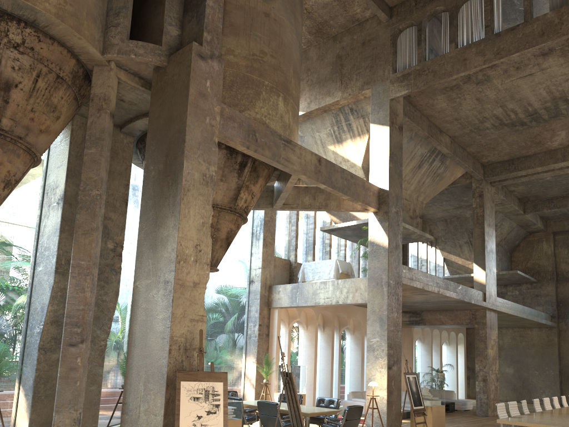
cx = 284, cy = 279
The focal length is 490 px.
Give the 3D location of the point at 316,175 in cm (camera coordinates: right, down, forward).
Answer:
(72, -234, 1098)

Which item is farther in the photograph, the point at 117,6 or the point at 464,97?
the point at 464,97

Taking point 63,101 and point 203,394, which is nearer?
point 203,394

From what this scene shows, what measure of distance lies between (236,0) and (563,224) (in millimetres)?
21527

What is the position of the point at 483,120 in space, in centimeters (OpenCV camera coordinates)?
(624, -498, 1533)

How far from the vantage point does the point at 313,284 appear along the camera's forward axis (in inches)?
574

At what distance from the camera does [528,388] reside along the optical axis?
24915 mm

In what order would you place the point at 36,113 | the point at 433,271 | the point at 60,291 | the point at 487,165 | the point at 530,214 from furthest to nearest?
the point at 433,271
the point at 530,214
the point at 487,165
the point at 60,291
the point at 36,113

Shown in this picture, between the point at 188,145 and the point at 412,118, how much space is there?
30.8ft

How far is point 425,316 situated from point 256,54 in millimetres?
12804

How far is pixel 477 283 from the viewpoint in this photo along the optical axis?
18221 millimetres

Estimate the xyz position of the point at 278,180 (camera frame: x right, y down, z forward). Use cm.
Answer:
(-15, -251, 1245)

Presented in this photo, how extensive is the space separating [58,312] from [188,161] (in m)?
4.25

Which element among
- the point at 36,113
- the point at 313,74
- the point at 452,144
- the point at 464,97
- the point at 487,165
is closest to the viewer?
the point at 36,113

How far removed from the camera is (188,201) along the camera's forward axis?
716 cm

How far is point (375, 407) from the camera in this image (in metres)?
12.1

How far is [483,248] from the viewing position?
1827 centimetres

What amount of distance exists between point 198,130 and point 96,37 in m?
2.20

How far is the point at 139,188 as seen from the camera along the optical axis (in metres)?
48.3

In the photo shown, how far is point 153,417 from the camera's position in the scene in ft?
22.1

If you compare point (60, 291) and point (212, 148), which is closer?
point (212, 148)

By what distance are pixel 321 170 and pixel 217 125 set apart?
3876mm

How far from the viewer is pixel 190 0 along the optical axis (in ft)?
26.4
